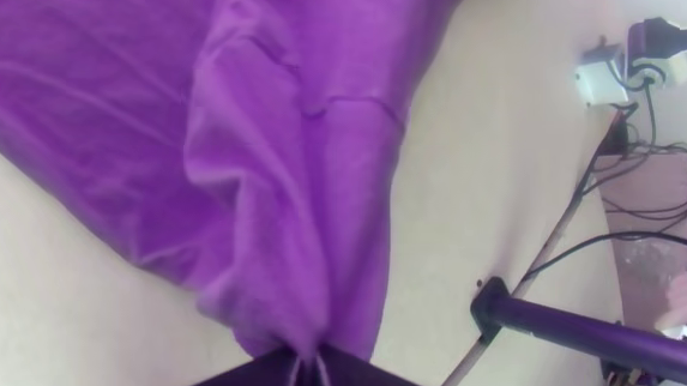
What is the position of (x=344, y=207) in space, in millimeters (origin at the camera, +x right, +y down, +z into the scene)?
(0, 5, 135)

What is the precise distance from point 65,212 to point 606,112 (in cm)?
61.7

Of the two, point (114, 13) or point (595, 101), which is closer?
point (114, 13)

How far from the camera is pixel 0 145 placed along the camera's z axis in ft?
0.571

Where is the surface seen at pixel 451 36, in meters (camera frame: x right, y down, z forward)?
(0.096, -0.139, 0.338)

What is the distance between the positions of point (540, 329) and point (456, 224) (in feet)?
0.369

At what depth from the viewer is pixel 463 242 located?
0.340 m

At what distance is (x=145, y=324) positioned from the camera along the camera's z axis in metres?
0.216

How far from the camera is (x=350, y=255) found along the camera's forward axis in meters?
0.128

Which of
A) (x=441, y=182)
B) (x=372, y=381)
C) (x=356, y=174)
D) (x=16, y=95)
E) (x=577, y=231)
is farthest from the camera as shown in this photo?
(x=577, y=231)

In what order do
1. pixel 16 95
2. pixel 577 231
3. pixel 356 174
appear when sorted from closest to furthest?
pixel 356 174, pixel 16 95, pixel 577 231

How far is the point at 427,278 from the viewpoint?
0.320 m

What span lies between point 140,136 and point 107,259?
7.4 centimetres

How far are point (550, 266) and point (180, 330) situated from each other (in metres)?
0.382

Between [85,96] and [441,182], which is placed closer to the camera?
[85,96]

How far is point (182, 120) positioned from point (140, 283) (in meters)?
0.099

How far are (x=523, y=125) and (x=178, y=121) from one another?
0.318 meters

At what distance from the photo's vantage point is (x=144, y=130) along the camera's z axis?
0.218 meters

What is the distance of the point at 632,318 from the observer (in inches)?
31.07

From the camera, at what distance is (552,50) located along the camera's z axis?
422mm

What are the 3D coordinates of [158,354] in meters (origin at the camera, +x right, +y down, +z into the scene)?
(-0.111, 0.096, 0.218)

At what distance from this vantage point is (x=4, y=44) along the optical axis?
173mm

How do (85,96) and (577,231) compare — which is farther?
(577,231)
